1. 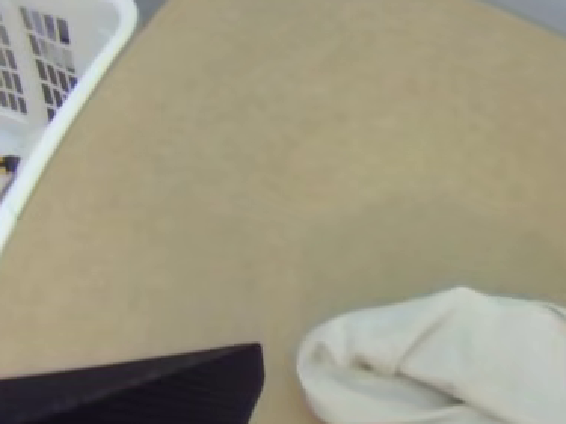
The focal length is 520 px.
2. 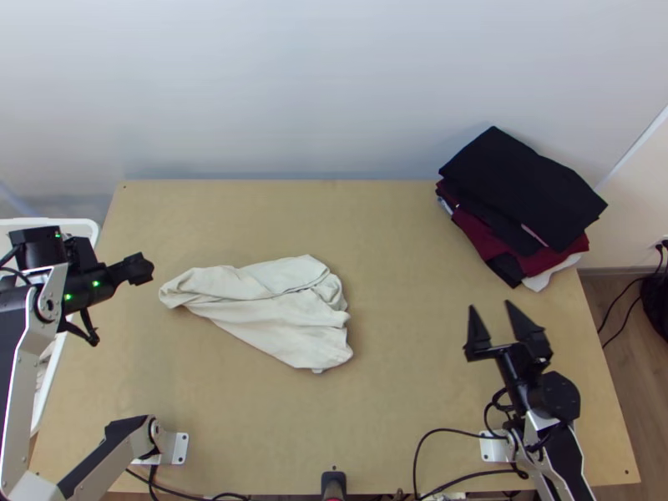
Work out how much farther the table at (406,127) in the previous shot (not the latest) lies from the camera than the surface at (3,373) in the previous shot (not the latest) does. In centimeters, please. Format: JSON {"value_cm": 8.6}
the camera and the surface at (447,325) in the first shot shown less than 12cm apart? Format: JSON {"value": false}
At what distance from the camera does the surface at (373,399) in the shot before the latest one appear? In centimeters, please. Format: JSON {"value_cm": 25.8}
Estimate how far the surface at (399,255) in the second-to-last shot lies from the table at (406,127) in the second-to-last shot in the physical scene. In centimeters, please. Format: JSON {"value_cm": 10.5}
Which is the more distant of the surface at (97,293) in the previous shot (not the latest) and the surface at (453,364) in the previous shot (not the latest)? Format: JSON {"value": "surface at (97,293) in the previous shot (not the latest)"}
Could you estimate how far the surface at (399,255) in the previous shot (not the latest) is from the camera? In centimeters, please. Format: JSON {"value_cm": 33.8}
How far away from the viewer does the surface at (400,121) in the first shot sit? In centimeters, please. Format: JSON {"value_cm": 38.4}
